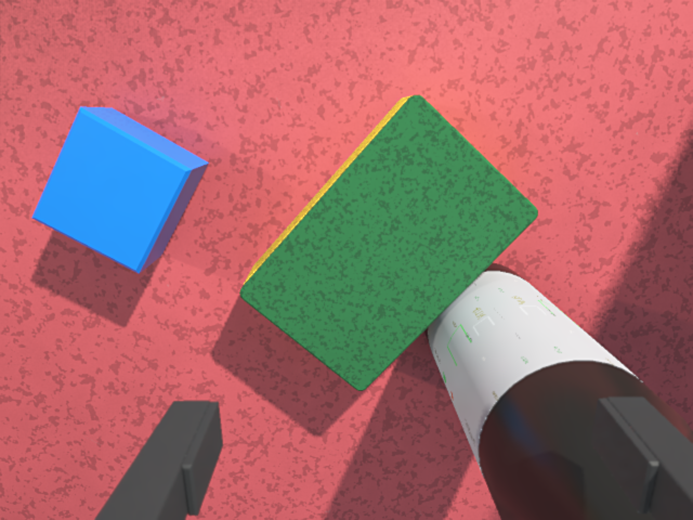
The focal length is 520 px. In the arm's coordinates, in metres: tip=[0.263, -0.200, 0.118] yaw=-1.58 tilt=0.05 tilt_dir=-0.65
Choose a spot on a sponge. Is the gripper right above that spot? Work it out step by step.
Sponge: at (388, 244)
Where the gripper would land: (371, 271)
Gap right in the image ≈ 0.006 m
Gap up in the image ≈ 0.010 m
Image right, in the arm's axes = (cos(yaw), sin(yaw)) = (cos(-1.58), sin(-1.58)) = (-0.009, -1.000)
Image up, in the arm's axes = (-sin(yaw), cos(yaw)) = (1.000, -0.009)
Move = gap right * image right + gap up * image up = 0.006 * (-0.009, -1.000) + 0.010 * (1.000, -0.009) = (0.010, -0.006) m
Target = tip + move = (0.263, -0.200) + (0.010, -0.006) = (0.273, -0.206) m
Distance to move = sqrt(0.010^2 + (-0.006)^2) = 0.012 m
Lined up (within 0.02 m)? 0.012 < 0.02, so yes
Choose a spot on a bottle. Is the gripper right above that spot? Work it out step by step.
Bottle: at (534, 400)
Where the gripper would land: (371, 271)
Gap right in the image ≈ 0.035 m
Gap up in the image ≈ -0.013 m
Image right, in the arm's axes = (cos(yaw), sin(yaw)) = (cos(-1.58), sin(-1.58)) = (-0.009, -1.000)
Image up, in the arm's axes = (-sin(yaw), cos(yaw)) = (1.000, -0.009)
Move = gap right * image right + gap up * image up = 0.035 * (-0.009, -1.000) + (-0.013) * (1.000, -0.009) = (-0.013, -0.035) m
Target = tip + move = (0.263, -0.200) + (-0.013, -0.035) = (0.250, -0.235) m
Distance to move = sqrt((-0.013)^2 + (-0.035)^2) = 0.037 m
Lined up (within 0.02 m)? 0.037 >= 0.02, so no
